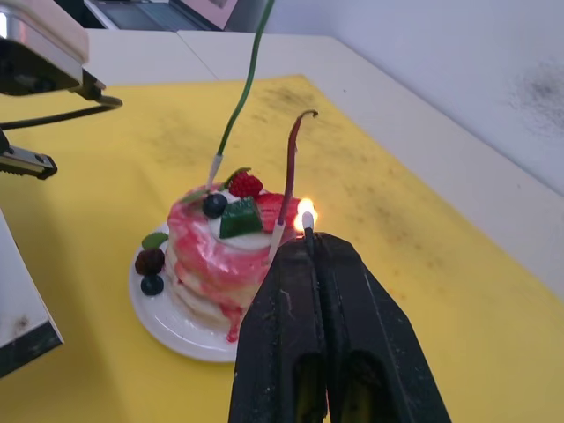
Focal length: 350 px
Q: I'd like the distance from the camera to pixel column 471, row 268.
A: The depth is 13.0 inches.
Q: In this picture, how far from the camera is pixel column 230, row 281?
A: 7.2 inches or so.
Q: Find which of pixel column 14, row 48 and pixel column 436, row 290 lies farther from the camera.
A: Pixel column 436, row 290, by depth.
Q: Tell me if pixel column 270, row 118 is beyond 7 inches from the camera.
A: yes
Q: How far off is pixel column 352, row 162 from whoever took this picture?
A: The camera is 16.3 inches from pixel column 352, row 162.
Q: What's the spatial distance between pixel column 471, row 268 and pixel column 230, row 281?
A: Around 10.2 inches.
